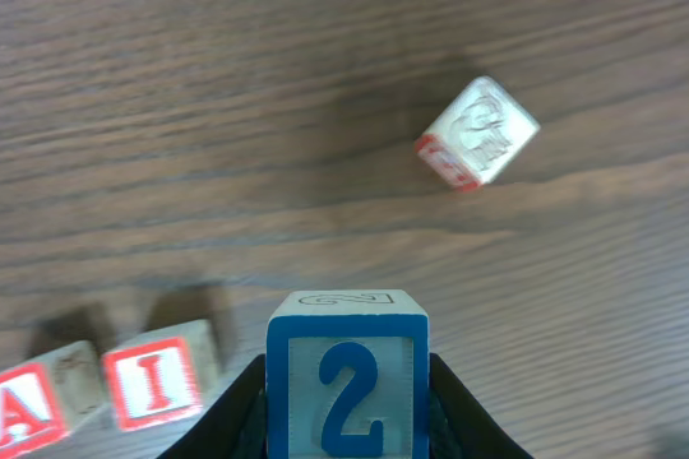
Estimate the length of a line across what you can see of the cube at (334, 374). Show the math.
Real span ≈ 2.9 cm
Edges: (267, 374), (428, 374)
Apparent span = 428 - 267 = 161 px
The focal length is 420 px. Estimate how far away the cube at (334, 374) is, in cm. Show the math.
Depth = focal length * real span / apparent span = 420 * 2.9 / 161 = 7.6 cm
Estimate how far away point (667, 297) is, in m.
0.190
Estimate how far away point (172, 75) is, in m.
0.181
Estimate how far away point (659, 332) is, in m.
0.189
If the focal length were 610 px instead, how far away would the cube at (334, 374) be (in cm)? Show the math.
Depth = focal length * real span / apparent span = 610 * 2.9 / 161 = 11.0 cm
